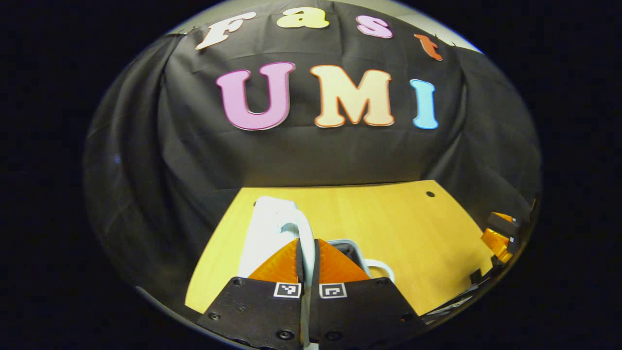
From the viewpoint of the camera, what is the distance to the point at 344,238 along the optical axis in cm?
39.6

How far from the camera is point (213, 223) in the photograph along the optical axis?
770 mm

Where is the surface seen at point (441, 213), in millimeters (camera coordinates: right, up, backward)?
(501, -154, -424)

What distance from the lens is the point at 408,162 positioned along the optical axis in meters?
0.644

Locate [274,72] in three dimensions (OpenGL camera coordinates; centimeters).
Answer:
(-12.6, 41.6, -41.5)

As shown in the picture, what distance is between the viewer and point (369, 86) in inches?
18.19

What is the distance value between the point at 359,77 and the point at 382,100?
13.8 centimetres

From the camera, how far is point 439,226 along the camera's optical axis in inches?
14.64

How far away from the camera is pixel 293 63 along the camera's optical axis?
15.72 inches

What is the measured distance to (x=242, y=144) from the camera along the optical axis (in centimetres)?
58.5

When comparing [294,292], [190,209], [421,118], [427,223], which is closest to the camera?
[294,292]

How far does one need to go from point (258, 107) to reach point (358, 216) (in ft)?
1.832

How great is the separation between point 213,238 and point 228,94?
58.4 centimetres

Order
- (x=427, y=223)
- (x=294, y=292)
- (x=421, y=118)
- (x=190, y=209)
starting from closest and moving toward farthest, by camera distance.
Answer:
(x=294, y=292)
(x=427, y=223)
(x=421, y=118)
(x=190, y=209)

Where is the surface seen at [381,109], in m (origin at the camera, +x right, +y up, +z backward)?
(0.277, 0.307, -0.513)

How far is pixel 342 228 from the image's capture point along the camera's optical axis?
430mm

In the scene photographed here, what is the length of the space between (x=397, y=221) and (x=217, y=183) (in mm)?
811

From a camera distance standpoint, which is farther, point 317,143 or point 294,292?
point 317,143

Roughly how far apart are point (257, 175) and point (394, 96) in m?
0.714

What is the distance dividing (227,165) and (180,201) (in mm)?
367

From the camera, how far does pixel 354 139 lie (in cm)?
58.1

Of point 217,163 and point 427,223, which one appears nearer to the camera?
point 427,223

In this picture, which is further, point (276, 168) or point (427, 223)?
point (276, 168)
